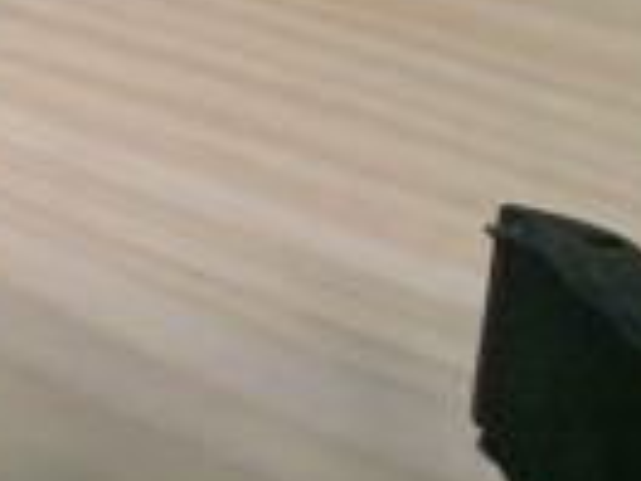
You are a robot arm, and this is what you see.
* **point (16, 381) depth from viewpoint:** 12.6 cm
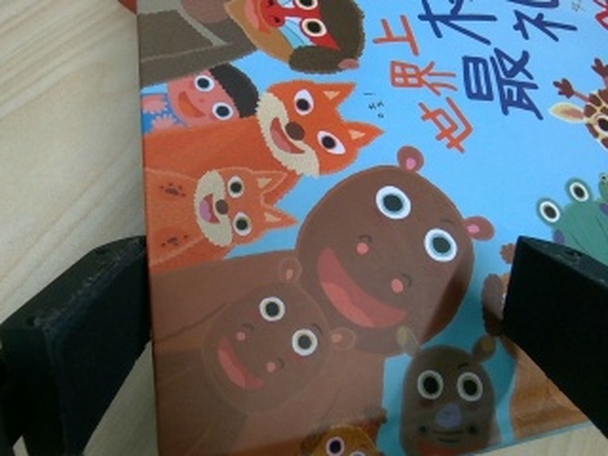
* **point (371, 268) depth from viewpoint:** 9.4 cm
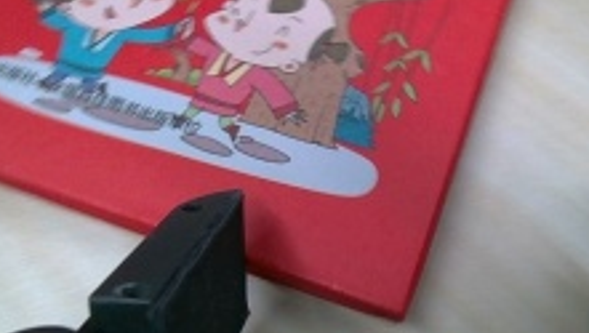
* **point (451, 54) depth from viewpoint:** 11.1 cm
